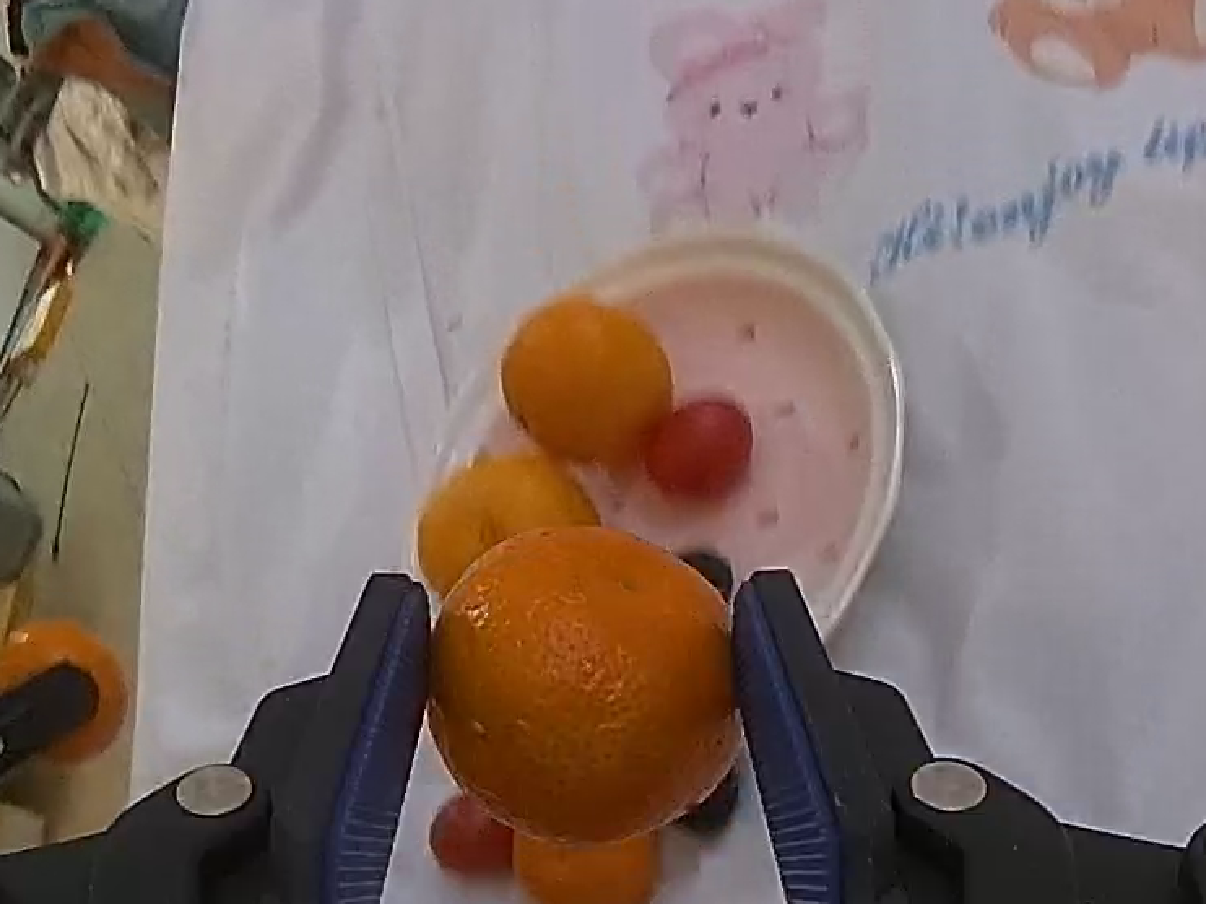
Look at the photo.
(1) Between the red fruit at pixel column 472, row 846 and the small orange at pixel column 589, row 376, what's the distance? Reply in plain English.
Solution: My estimate is 6.4 in.
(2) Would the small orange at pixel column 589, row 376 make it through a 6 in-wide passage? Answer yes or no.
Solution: yes
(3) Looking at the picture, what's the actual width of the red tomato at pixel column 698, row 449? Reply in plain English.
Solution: Around 1.4 in, I'd say.
